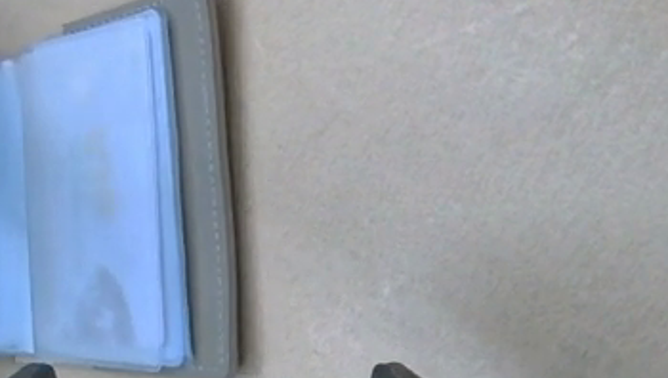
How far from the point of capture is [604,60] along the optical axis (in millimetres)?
169

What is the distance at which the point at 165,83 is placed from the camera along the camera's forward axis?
22.0 centimetres

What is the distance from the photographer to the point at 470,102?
0.602 ft

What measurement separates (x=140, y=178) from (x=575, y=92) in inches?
4.42

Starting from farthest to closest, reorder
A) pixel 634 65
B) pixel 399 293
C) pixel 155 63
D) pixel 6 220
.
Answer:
pixel 6 220, pixel 155 63, pixel 399 293, pixel 634 65

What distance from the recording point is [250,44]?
217mm

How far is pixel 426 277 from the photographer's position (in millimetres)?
188

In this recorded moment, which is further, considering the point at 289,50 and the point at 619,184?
the point at 289,50

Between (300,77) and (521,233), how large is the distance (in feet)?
0.219

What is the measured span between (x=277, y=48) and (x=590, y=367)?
0.344 ft

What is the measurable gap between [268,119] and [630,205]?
0.089 metres

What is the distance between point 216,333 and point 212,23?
0.081m

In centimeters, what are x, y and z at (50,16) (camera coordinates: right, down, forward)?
(-9.0, -5.5, 26.1)

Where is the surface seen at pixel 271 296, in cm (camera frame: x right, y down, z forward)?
(-1.6, 2.8, 21.2)

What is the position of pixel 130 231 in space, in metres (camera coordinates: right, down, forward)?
(-0.056, 0.012, 0.225)

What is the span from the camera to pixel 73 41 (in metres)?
0.236

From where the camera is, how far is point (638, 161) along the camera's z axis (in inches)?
6.49

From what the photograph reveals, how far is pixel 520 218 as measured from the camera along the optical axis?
17.7cm

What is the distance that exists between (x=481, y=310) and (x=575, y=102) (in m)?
0.046

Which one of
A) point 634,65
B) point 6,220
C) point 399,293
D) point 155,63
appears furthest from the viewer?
point 6,220

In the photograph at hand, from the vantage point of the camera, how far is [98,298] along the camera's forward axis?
0.233m

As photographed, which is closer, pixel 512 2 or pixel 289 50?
pixel 512 2
